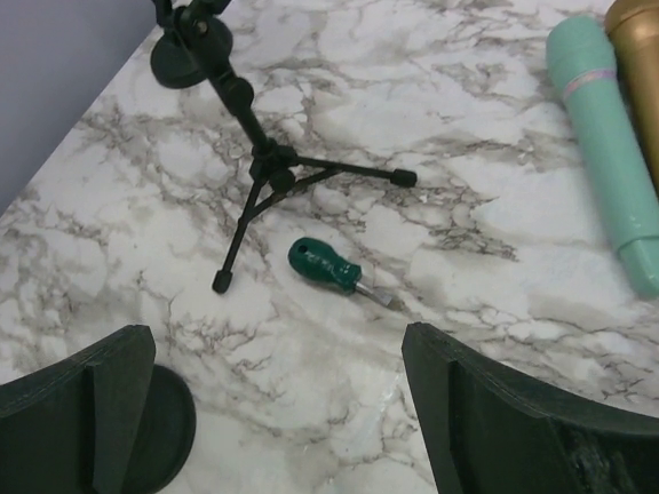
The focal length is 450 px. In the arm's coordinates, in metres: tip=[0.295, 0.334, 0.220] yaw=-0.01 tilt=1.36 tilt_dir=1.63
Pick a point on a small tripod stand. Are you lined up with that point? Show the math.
Small tripod stand: at (192, 50)
Going straight down, the gripper lands at: (376, 427)
Offset right in the picture ≈ -0.063 m
Offset up in the picture ≈ 0.197 m
Picture right, in the arm's axes = (cos(yaw), sin(yaw)) = (cos(-0.01), sin(-0.01)) = (1.000, -0.010)
Picture up, in the arm's axes = (-sin(yaw), cos(yaw)) = (0.010, 1.000)
Move = offset right × picture right + offset up × picture up = -0.063 × (1.000, -0.010) + 0.197 × (0.010, 1.000) = (-0.061, 0.198) m
New position = tip + move = (0.295, 0.334) + (-0.061, 0.198) = (0.234, 0.532) m
Length of the move = √((-0.061)² + 0.198²) = 0.207 m
Lined up (within 0.02 m)? 0.207 ≥ 0.02, so no
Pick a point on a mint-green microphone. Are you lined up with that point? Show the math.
Mint-green microphone: at (581, 57)
Going straight down, the gripper lands at: (376, 427)
Offset right in the picture ≈ 0.193 m
Offset up in the picture ≈ 0.256 m
Picture right, in the arm's axes = (cos(yaw), sin(yaw)) = (cos(-0.01), sin(-0.01)) = (1.000, -0.010)
Picture up, in the arm's axes = (-sin(yaw), cos(yaw)) = (0.010, 1.000)
Move = offset right × picture right + offset up × picture up = 0.193 × (1.000, -0.010) + 0.256 × (0.010, 1.000) = (0.196, 0.254) m
New position = tip + move = (0.295, 0.334) + (0.196, 0.254) = (0.491, 0.588) m
Length of the move = √(0.196² + 0.254²) = 0.321 m
Lined up (within 0.02 m)? 0.321 ≥ 0.02, so no
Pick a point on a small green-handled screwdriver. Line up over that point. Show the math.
Small green-handled screwdriver: at (314, 260)
Going straight down, the gripper lands at: (376, 427)
Offset right in the picture ≈ -0.031 m
Offset up in the picture ≈ 0.125 m
Picture right, in the arm's axes = (cos(yaw), sin(yaw)) = (cos(-0.01), sin(-0.01)) = (1.000, -0.010)
Picture up, in the arm's axes = (-sin(yaw), cos(yaw)) = (0.010, 1.000)
Move = offset right × picture right + offset up × picture up = -0.031 × (1.000, -0.010) + 0.125 × (0.010, 1.000) = (-0.030, 0.125) m
New position = tip + move = (0.295, 0.334) + (-0.030, 0.125) = (0.265, 0.459) m
Length of the move = √((-0.030)² + 0.125²) = 0.129 m
Lined up before moving (within 0.02 m)? 0.129 ≥ 0.02, so no
